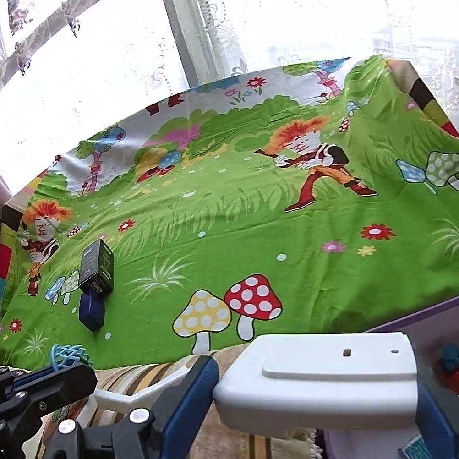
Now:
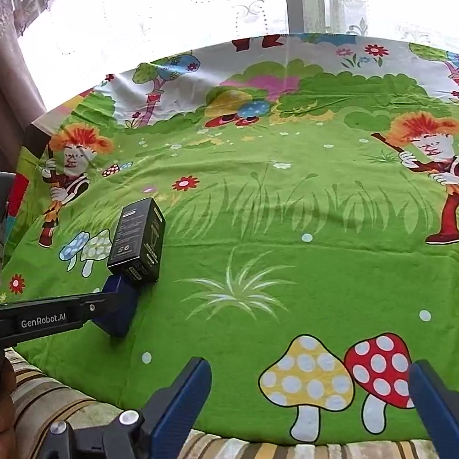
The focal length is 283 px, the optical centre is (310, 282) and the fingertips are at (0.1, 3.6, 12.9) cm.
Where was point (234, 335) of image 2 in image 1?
[158, 304]
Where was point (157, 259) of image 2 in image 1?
[110, 276]
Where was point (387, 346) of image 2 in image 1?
[253, 282]
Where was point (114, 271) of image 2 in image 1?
[84, 289]
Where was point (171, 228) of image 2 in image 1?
[118, 256]
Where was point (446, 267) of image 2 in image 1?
[300, 223]
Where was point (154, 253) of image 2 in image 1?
[107, 272]
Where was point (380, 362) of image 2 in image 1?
[248, 294]
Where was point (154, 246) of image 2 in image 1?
[107, 268]
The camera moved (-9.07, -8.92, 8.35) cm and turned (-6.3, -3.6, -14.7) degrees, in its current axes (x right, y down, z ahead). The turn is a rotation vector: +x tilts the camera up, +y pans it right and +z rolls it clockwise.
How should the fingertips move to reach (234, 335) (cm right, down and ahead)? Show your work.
Same point in image 1: (158, 304)
Lens distortion: large, but it mostly cancels out here
Corrected for the turn = (158, 304) rotated by (6.3, 3.6, 14.7) degrees = (183, 237)
Shift in y = 237 − 335 = -98 px
Pixels from centre = 237 − 282 = -45 px
Depth = (focal length × move down − pixels from centre × move ahead) ÷ shift = (283 × (-8.92) − (-45) × 8.35) ÷ (-98) = (-2524.36 − (-375.75)) ÷ (-98) = -2148.61 ÷ (-98) = 21.9 cm
Right of the camera ≈ -6.1 cm
Down from the camera ≈ 4.2 cm
Offset = (right, down, depth) − fingertips = (-6.1, 4.2, 21.9) − (0.1, 3.6, 12.9) = (-6.2, 0.6, 9.0) cm
Between the fingers? no
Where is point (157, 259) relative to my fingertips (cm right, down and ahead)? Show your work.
Same point in image 1: (110, 276)
Lens distortion: too large to triangulate
Depth ≈ 24.6 cm
Right of the camera ≈ -14.9 cm
Down from the camera ≈ -2.2 cm
Offset = (right, down, depth) − fingertips = (-14.9, -2.2, 24.6) − (0.1, 3.6, 12.9) = (-15.0, -5.8, 11.7) cm
Between the fingers? no
